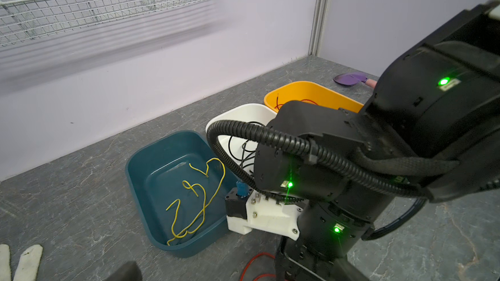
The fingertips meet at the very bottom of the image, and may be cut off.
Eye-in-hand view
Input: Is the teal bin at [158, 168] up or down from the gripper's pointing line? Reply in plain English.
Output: To aim directly at the teal bin at [158, 168], the end effector must shift, in its own frame, down.
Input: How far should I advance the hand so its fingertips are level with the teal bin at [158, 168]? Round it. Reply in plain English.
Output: The along-axis distance from the fingertips to the teal bin at [158, 168] works out to 0.34 m.
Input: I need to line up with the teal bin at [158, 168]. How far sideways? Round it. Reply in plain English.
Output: Measured sideways from the fingers, the position of the teal bin at [158, 168] is 0.17 m to the left.
